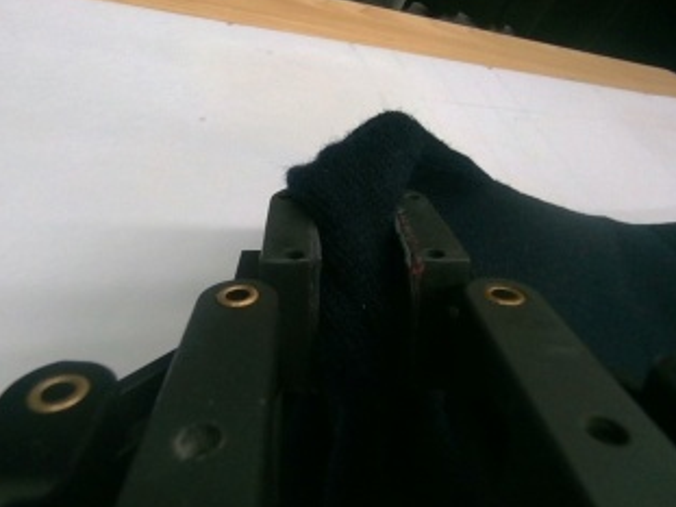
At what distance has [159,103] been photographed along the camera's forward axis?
203 mm

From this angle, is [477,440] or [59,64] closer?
[477,440]

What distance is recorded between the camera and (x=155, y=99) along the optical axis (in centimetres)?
20.4

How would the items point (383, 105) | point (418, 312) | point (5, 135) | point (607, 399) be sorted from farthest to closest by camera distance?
point (383, 105), point (5, 135), point (418, 312), point (607, 399)

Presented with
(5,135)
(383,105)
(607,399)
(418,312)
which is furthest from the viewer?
(383,105)

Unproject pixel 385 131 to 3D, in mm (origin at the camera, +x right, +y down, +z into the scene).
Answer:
(10, -27, 104)

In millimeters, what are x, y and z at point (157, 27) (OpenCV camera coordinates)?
(-91, -114, 234)

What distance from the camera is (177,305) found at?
0.150 meters

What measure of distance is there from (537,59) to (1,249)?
476 mm

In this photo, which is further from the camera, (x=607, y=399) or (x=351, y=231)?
(x=351, y=231)

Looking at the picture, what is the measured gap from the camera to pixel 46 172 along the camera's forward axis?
0.530ft

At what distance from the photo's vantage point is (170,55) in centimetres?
22.5

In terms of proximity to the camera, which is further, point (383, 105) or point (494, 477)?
point (383, 105)

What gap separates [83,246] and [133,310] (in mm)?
28

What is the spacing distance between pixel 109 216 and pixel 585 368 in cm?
15.2

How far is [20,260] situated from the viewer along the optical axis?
14.1cm

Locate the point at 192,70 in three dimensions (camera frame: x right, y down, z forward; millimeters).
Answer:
(-70, -88, 224)

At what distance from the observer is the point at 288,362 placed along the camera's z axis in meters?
0.086

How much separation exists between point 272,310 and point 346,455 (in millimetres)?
35

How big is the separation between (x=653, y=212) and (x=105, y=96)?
331 mm

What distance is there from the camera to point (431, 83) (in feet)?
1.012

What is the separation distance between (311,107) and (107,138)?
0.103 metres

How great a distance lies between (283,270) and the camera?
0.272 feet
